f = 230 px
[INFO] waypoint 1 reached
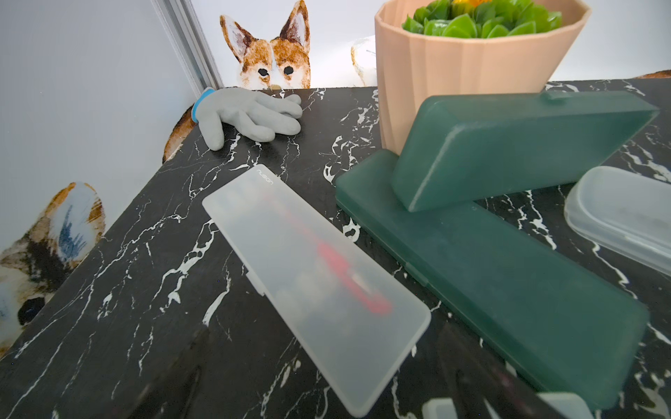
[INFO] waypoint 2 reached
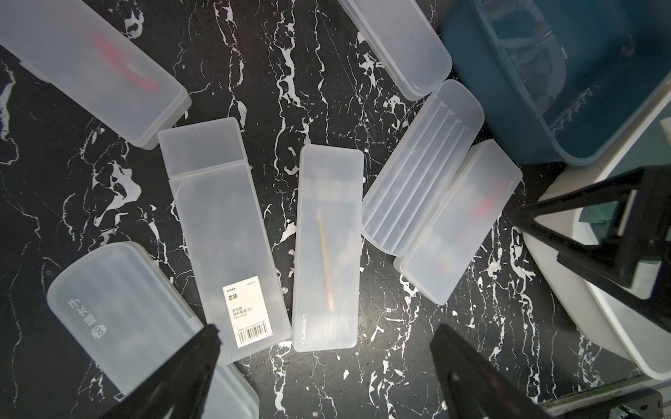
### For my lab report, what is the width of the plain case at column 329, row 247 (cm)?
7 cm

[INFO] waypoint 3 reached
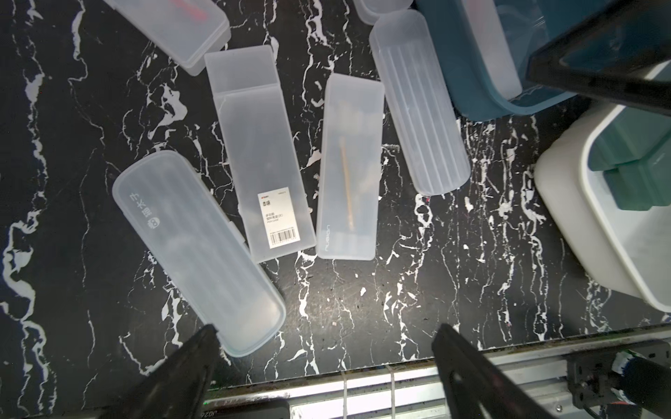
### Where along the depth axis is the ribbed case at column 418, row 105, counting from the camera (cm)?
30 cm

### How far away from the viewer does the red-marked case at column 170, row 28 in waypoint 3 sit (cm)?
23 cm

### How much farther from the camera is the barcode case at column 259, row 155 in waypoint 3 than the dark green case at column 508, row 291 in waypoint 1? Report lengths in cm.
11 cm

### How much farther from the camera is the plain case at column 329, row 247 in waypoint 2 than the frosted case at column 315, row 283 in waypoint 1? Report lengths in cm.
9 cm

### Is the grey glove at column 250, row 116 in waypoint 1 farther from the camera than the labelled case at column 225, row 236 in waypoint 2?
yes

